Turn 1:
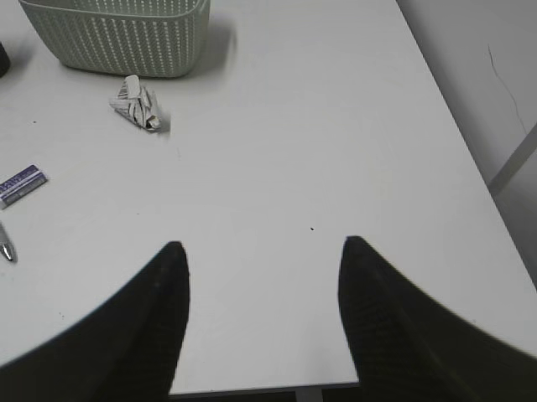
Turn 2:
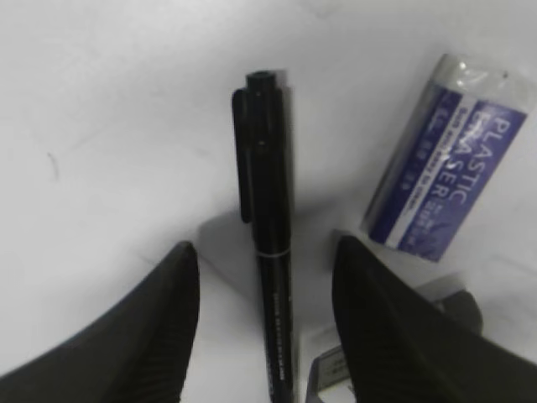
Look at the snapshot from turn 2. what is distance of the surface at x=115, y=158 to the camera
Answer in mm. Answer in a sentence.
Along the camera's viewing axis, the surface at x=115, y=158 is 115 mm out.
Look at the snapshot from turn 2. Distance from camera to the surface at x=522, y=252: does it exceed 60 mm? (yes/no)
Yes
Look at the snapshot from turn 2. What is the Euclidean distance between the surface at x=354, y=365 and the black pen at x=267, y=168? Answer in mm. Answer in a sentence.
In the real scene, the surface at x=354, y=365 and the black pen at x=267, y=168 are separated by 53 mm, point to point.
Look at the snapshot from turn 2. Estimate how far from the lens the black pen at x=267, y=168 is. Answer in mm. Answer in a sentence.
The distance between the lens and the black pen at x=267, y=168 is 102 mm.
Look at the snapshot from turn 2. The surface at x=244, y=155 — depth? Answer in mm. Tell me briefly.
The depth of the surface at x=244, y=155 is 105 mm.
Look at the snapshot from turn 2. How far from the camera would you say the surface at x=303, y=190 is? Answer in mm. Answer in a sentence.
The surface at x=303, y=190 has a depth from the camera of 111 mm.
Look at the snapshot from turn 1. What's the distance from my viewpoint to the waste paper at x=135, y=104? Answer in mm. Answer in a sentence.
The camera sees the waste paper at x=135, y=104 at a depth of 458 mm.
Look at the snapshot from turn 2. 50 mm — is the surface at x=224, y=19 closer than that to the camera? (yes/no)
No
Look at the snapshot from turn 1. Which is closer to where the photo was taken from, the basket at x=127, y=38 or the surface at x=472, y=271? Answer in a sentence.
Between the basket at x=127, y=38 and the surface at x=472, y=271, the one closer to the camera is the surface at x=472, y=271.
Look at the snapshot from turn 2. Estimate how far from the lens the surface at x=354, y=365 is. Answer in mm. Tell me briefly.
The surface at x=354, y=365 sits 102 mm from the camera.
